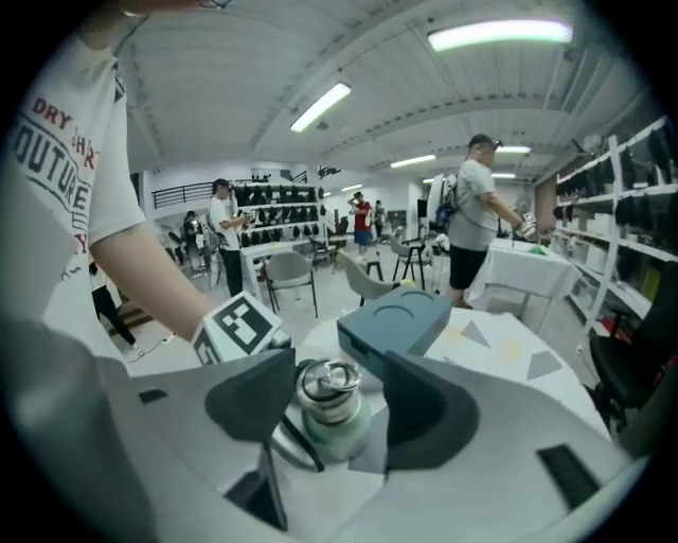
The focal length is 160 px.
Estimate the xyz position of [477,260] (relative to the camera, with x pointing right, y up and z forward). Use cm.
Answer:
(105.8, 10.0, 102.7)

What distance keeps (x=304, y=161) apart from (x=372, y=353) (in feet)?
15.194

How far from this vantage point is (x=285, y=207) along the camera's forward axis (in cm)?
305.5

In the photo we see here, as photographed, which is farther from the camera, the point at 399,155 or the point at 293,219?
the point at 399,155

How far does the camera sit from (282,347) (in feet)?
0.540

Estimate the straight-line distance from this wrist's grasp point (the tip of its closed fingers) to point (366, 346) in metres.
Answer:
0.165

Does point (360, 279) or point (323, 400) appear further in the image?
point (360, 279)

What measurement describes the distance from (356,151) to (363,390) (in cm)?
489.9

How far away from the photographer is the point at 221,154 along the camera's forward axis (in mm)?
2420

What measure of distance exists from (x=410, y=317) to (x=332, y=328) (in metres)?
0.206

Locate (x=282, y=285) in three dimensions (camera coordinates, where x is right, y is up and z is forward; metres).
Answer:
(-0.608, -0.129, 1.545)

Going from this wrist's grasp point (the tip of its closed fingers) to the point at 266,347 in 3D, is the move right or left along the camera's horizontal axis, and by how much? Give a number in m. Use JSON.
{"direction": "left", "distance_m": 0.076}

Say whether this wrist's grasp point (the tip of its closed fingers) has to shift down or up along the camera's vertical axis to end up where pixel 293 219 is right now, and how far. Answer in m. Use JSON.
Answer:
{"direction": "up", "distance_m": 1.225}

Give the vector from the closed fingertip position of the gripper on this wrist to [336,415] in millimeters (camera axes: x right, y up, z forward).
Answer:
(2, -72, 6)

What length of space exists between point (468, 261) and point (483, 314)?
0.949 metres

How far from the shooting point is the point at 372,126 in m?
2.531

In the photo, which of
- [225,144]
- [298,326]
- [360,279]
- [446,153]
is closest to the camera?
[360,279]

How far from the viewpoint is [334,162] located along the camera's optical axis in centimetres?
405.5

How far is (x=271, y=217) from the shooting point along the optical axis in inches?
115.12

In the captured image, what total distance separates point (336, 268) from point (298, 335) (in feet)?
7.003

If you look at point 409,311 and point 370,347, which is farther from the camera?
point 409,311

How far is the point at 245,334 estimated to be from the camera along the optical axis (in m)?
0.140

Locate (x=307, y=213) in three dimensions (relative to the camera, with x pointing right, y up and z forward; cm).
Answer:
(-78.9, 134.8, 343.7)

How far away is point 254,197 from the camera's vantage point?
2.627 metres

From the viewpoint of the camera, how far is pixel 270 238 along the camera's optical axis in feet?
9.574

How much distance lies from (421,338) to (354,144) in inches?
164.47

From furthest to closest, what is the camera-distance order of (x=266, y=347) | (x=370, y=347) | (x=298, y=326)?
1. (x=298, y=326)
2. (x=370, y=347)
3. (x=266, y=347)
